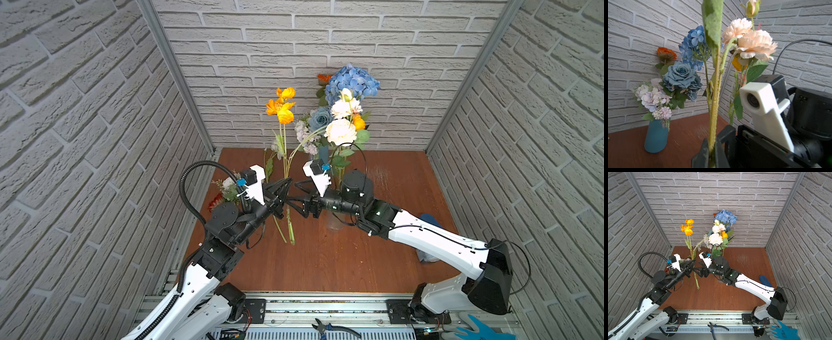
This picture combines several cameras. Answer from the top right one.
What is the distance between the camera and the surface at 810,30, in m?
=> About 0.610 meters.
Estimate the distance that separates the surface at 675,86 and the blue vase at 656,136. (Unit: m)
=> About 0.256 meters.
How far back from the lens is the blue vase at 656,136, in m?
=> About 0.401 meters.
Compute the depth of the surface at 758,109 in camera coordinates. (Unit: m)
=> About 0.113 meters.
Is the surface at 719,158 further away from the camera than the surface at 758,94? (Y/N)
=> N.
